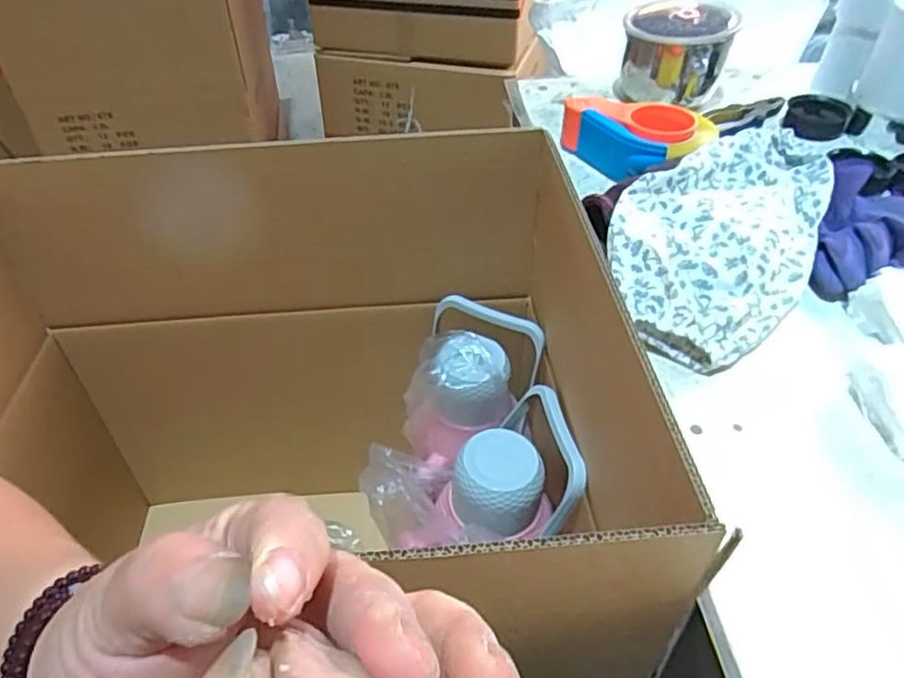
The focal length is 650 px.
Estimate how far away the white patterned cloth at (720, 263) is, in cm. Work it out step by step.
Opposite edges: (720, 136), (718, 372)
True size: about 23.8 cm
Apparent size = sqrt((720 - 718)^2 + (372 - 136)^2) = 236 px
Depth = focal length * true size / apparent size = 650 * 23.8 / 236 = 65.6 cm
